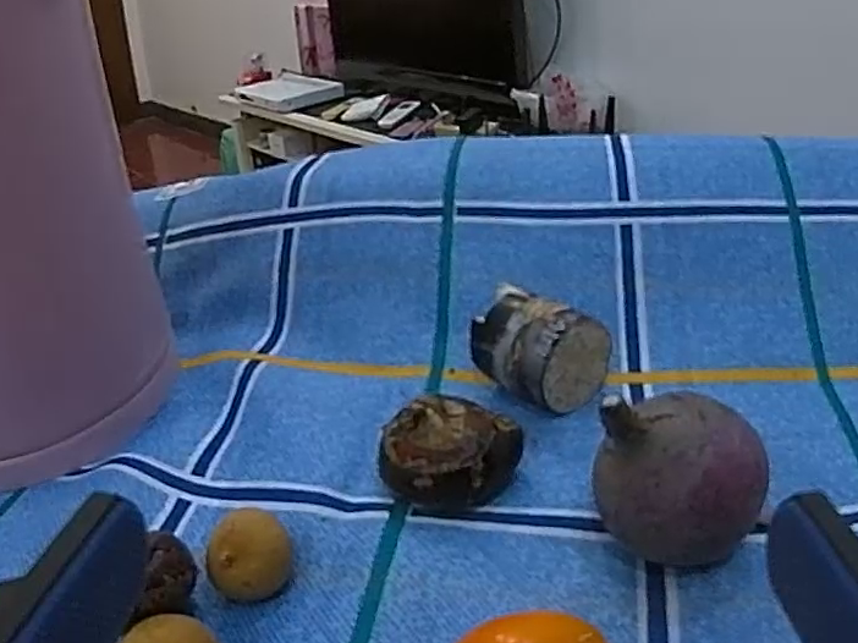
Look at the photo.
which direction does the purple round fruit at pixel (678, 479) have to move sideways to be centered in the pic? Left
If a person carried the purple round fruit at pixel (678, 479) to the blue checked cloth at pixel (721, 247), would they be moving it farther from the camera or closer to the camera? Farther
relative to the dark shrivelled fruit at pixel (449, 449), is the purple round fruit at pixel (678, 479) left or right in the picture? Right
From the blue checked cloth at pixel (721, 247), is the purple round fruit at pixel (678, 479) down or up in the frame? Down
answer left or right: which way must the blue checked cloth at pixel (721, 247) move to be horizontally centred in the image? Left
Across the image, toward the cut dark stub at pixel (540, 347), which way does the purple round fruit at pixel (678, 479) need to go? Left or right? Left
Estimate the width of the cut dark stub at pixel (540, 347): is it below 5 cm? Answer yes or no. Yes
